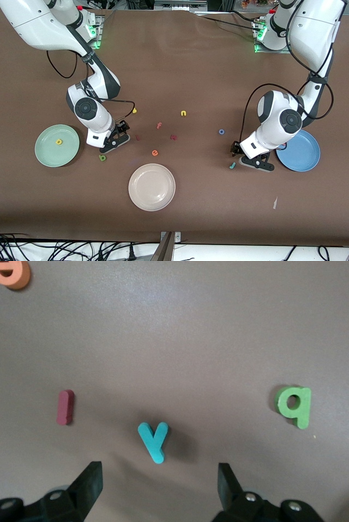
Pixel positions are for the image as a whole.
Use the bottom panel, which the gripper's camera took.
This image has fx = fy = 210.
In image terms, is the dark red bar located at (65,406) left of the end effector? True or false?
true
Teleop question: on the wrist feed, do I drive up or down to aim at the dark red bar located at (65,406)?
up
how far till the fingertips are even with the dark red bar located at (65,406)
0.8 cm
